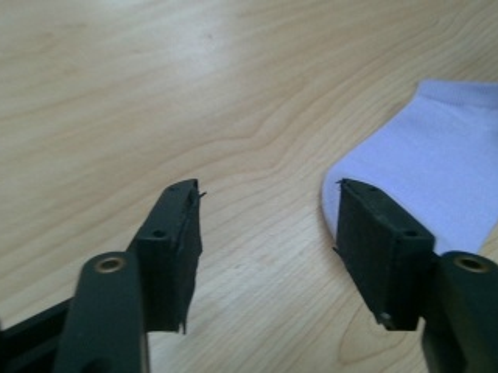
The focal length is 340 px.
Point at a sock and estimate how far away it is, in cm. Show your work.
Position in the image: (467, 143)
Opposite edges: (393, 118), (493, 223)
Apparent span = √((493 − 393)² + (223 − 118)²) = 145 px
Actual span ≈ 8.2 cm
Depth = focal length × actual span ÷ apparent span = 340 × 8.2 ÷ 145 = 19.2 cm
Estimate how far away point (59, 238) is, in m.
0.163
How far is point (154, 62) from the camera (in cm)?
23.5
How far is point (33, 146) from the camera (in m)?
0.191
